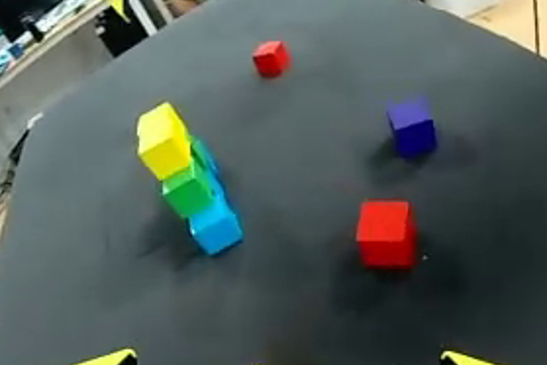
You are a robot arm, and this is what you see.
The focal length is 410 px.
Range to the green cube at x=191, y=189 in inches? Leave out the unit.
12.1
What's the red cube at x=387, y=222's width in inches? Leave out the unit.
1.4
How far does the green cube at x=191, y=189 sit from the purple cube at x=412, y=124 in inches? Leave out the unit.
6.8
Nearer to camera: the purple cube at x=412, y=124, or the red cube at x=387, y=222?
red cube
